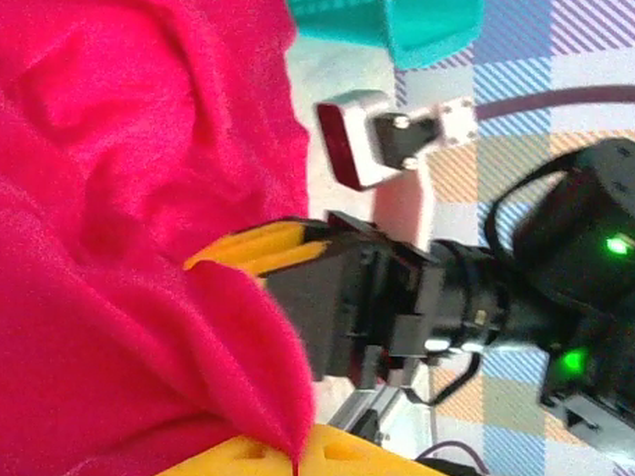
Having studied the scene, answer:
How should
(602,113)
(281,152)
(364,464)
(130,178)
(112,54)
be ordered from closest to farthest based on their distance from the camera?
(364,464)
(112,54)
(130,178)
(281,152)
(602,113)

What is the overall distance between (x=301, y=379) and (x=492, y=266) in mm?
216

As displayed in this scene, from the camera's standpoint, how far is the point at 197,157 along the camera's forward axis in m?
0.349

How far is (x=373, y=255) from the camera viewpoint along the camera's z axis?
0.779 ft

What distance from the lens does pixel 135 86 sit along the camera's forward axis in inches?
10.85

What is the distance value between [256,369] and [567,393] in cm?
23.6

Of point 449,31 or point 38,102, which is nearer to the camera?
point 38,102

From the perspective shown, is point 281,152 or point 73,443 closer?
point 73,443

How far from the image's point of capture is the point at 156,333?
9.2 cm

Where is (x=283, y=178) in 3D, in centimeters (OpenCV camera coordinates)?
(-2.7, -4.7, 43.3)

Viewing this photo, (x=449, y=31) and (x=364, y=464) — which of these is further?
(x=449, y=31)

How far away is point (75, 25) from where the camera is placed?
0.776ft

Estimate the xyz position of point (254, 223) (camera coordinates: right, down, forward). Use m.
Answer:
(-0.046, -0.011, 0.396)

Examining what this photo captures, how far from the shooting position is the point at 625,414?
0.264 meters

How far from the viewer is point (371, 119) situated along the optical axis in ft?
0.780

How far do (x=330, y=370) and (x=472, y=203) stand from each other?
0.546m

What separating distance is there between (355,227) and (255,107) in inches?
6.00

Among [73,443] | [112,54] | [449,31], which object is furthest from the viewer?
[449,31]

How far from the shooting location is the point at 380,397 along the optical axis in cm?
68.1

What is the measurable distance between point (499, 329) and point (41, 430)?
0.229 m

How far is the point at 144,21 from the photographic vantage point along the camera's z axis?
0.272 metres

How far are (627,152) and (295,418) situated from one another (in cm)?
22.8

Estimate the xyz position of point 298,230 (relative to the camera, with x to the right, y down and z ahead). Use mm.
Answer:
(-10, -4, 271)
